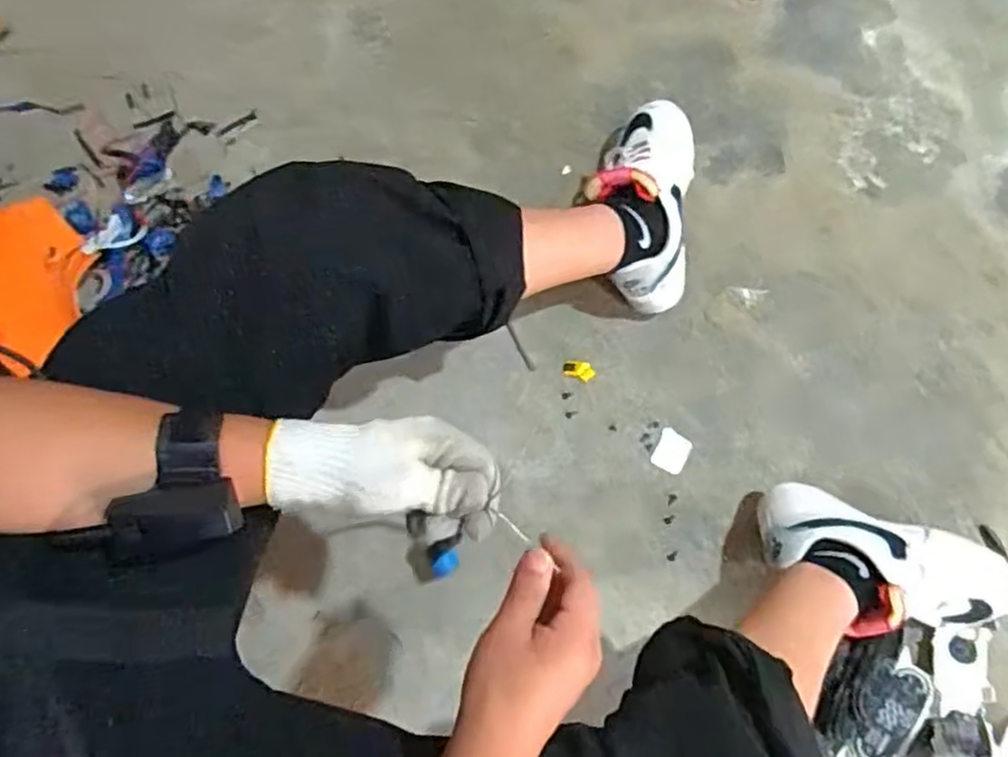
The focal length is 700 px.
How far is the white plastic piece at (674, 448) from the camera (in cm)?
86.3
